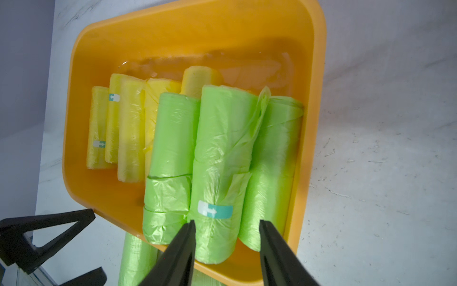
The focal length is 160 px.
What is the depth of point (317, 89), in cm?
11.8
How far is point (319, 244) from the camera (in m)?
0.18
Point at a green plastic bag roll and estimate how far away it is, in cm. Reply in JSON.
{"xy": [169, 181], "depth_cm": 13.9}
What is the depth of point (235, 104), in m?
0.12
